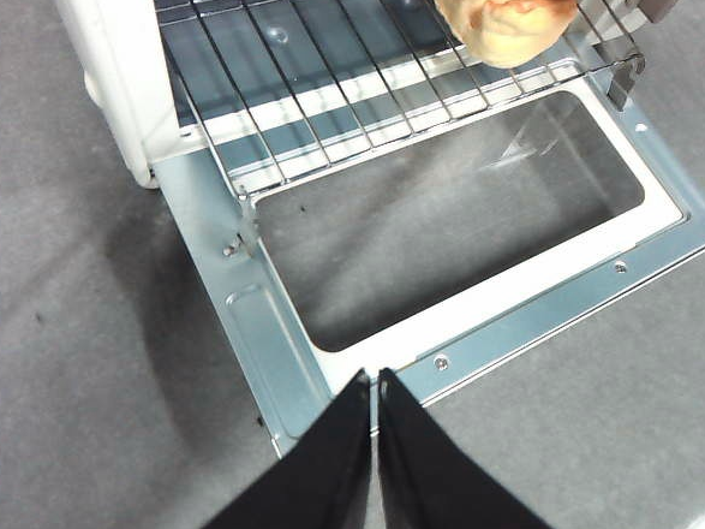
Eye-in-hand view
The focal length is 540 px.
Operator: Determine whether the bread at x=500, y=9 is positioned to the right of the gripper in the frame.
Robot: yes
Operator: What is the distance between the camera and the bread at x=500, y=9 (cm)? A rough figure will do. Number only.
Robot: 26
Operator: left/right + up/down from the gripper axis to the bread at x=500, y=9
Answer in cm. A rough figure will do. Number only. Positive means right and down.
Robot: (6, -9)
